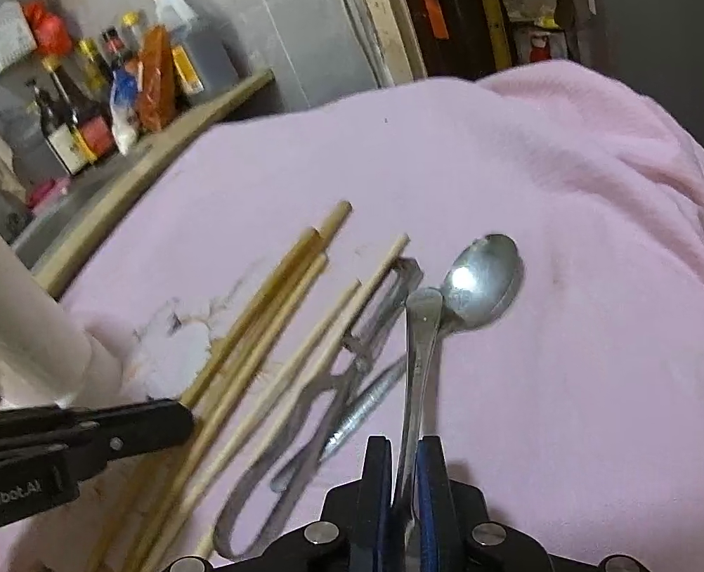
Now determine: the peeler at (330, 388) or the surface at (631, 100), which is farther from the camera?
surface at (631, 100)
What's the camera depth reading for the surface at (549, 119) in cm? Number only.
22.2
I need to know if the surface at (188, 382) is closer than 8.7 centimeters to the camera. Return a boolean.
False
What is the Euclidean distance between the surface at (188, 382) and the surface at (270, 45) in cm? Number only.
67.4
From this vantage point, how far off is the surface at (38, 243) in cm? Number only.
71.9
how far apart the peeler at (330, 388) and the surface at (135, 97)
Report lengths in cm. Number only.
75.5
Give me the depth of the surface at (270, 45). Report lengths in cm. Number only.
67.7
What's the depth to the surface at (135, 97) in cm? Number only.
67.6
